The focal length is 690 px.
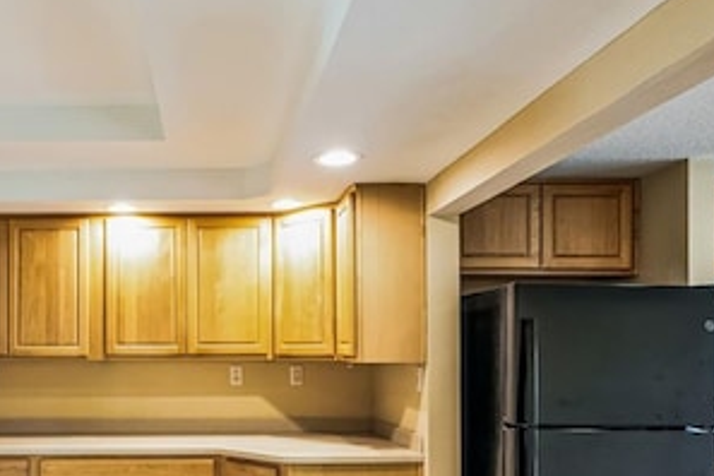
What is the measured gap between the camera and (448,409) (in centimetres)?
309

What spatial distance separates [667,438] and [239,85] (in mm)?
2072

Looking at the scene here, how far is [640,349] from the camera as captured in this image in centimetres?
289

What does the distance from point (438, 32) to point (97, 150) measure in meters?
1.69

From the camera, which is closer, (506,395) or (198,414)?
(506,395)

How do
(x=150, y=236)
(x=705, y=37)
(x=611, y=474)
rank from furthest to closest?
(x=150, y=236), (x=611, y=474), (x=705, y=37)

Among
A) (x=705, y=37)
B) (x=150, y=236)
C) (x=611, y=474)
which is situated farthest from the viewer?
(x=150, y=236)

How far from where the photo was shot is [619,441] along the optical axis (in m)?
2.81

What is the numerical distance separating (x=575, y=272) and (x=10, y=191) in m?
2.72

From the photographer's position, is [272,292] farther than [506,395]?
Yes

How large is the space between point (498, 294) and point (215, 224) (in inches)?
56.8

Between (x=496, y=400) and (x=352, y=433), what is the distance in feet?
3.65

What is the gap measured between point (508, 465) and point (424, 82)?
159 centimetres

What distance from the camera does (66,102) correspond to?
2.74 meters

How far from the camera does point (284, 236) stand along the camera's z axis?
11.7ft

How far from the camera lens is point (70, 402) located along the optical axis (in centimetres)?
353

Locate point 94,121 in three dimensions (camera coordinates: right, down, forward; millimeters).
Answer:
(-1094, -490, 2803)

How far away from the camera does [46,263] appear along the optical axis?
10.9 ft

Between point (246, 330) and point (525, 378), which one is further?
point (246, 330)

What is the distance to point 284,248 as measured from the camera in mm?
3564

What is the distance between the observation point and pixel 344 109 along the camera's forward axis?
2220 millimetres

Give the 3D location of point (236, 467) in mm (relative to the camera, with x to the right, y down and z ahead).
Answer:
(-557, 1074, 3068)

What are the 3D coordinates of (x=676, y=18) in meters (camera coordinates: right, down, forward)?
(0.64, -0.44, 1.72)
